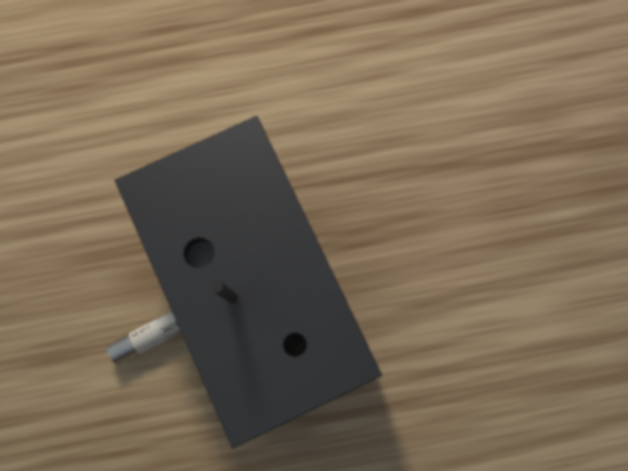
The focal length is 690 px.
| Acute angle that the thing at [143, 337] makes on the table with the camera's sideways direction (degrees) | 27 |
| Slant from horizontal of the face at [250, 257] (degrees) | 0 |
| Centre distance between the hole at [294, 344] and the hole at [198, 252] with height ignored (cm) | 6.9 |
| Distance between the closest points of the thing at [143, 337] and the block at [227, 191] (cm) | 0.5 |
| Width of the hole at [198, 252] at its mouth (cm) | 1.6 |
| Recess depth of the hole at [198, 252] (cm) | 1.0 |
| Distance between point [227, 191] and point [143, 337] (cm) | 11.0 |
